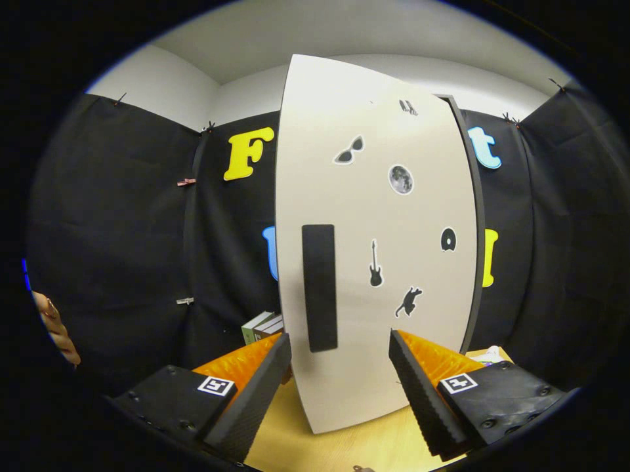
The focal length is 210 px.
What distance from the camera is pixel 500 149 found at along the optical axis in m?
0.69

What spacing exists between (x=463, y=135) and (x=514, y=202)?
2.500ft

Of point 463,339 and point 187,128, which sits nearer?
point 463,339

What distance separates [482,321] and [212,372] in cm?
120.7

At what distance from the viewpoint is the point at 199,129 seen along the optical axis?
107.3 cm

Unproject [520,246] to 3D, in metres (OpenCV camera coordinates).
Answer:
(1.001, 0.043, 0.694)

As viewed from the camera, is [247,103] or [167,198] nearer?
[167,198]

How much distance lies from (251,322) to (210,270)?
1.703ft

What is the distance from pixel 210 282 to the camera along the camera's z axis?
1020 millimetres

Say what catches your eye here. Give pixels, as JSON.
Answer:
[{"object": "white cabinet door", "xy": [374, 216]}, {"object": "light wooden table", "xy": [335, 446]}, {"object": "black vertical handle", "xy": [319, 287]}]

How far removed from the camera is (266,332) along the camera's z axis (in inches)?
22.41

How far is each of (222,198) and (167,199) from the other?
0.31m

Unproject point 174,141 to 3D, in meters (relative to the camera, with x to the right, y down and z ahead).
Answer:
(-0.799, -0.605, 0.895)

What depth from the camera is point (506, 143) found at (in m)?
0.68

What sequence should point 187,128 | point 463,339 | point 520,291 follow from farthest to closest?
point 187,128
point 520,291
point 463,339

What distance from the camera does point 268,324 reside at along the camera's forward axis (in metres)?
0.63

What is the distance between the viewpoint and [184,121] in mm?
950

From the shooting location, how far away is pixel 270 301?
95.3 centimetres
